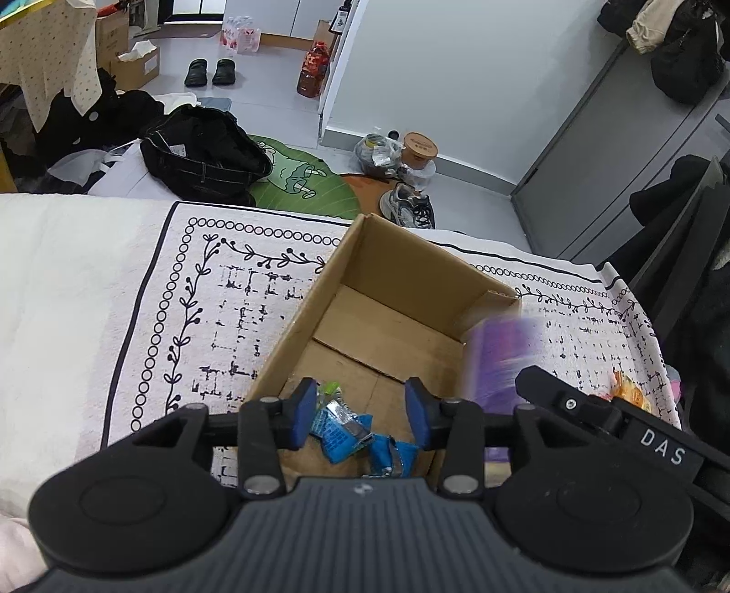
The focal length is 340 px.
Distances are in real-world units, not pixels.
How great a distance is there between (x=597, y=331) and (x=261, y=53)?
2.17 meters

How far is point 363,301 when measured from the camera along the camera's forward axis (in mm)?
334

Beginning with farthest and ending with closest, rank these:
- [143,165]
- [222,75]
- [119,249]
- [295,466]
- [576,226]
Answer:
[222,75]
[576,226]
[143,165]
[119,249]
[295,466]

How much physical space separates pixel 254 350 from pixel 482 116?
1.27m

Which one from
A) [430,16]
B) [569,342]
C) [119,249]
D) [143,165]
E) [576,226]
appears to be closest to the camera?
[119,249]

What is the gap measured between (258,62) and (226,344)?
192.9cm

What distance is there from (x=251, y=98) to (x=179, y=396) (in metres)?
1.49

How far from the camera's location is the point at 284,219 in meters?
0.36

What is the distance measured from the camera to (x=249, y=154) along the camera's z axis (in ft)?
3.06

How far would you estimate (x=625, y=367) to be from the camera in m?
0.39

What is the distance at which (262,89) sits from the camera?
4.386 feet

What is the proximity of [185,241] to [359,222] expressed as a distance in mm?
187

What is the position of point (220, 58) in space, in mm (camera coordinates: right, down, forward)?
(-818, -1430, 1458)

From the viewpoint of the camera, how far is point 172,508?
4.8cm

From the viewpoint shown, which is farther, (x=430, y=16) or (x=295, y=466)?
(x=430, y=16)

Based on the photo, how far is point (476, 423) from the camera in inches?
3.46

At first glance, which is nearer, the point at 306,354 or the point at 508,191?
the point at 306,354

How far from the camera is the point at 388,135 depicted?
120.7cm

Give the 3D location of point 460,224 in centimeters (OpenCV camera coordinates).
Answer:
(37.2, -30.3, 122.5)

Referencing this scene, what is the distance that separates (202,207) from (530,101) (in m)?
1.29

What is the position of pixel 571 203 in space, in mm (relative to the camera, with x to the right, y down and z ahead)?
(813, -394, 1094)

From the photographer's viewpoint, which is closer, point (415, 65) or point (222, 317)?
point (222, 317)

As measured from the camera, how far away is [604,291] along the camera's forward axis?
46.7 centimetres
